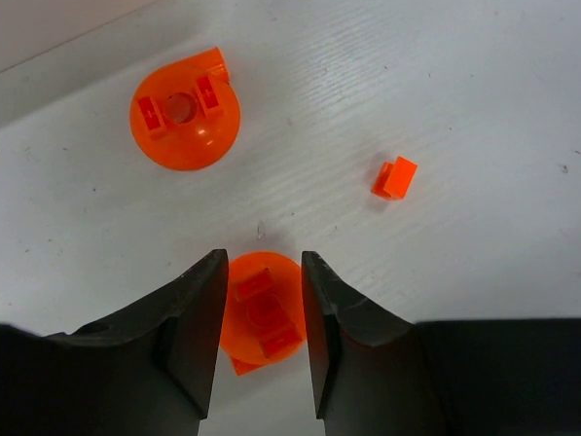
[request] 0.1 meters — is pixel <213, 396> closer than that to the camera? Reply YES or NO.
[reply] NO
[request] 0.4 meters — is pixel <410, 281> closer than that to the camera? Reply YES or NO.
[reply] YES
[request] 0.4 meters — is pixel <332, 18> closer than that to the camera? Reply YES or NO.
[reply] YES
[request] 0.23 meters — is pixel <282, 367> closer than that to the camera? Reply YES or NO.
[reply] YES
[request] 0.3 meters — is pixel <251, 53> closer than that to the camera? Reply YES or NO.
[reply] YES
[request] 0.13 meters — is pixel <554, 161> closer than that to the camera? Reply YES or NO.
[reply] NO
